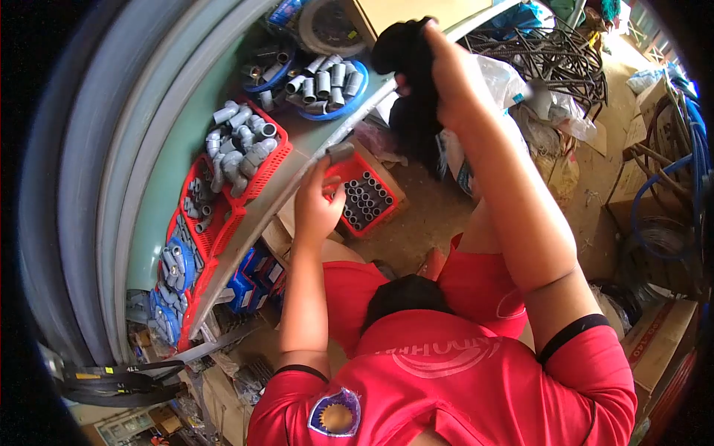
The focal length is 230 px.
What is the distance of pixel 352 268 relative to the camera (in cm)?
53.5

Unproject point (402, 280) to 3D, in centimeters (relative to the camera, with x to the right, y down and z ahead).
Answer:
(7.2, 11.1, 48.1)

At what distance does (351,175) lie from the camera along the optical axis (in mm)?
844

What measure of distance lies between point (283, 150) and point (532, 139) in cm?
104.1

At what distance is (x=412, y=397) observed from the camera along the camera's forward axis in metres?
0.18

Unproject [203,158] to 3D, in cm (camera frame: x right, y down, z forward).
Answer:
(-49.9, -21.2, 52.9)

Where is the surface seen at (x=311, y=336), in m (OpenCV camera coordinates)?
(-0.103, 0.192, 0.368)

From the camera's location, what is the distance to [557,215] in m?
0.21

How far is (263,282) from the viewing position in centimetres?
95.0

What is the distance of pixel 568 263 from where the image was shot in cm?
21.0

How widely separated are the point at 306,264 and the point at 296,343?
14.5 centimetres

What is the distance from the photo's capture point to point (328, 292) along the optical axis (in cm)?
49.7

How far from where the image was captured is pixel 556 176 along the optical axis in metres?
0.79

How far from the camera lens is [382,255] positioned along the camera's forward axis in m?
1.12
